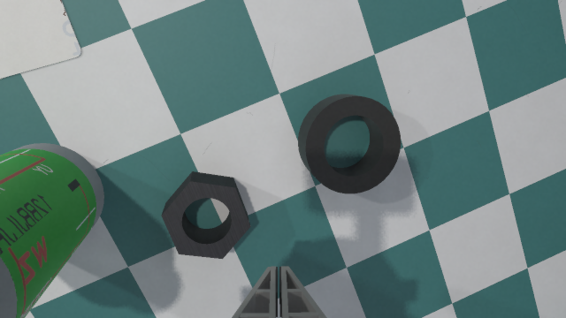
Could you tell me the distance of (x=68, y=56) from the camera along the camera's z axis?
0.635 ft

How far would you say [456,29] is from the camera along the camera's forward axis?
22.4 cm

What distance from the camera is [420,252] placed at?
9.88 inches

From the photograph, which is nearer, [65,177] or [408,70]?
[65,177]

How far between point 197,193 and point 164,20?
0.282 feet

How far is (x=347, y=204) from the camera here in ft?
0.77

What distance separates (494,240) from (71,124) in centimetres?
25.7

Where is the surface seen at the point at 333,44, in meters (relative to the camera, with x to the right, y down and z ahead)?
(0.027, -0.061, 0.215)

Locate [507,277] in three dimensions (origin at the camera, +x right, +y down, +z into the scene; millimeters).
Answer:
(147, 78, 266)

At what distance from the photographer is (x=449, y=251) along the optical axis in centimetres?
25.4

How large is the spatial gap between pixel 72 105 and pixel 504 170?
247mm

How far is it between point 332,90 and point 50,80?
0.14 m

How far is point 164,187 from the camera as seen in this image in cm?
21.6

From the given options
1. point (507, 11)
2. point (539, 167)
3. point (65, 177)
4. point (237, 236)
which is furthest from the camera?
point (539, 167)

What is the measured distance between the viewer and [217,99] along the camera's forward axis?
8.28 inches

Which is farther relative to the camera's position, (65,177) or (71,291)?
(71,291)

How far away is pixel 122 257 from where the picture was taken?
220mm

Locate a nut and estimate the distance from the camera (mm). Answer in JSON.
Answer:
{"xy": [201, 237], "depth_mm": 212}
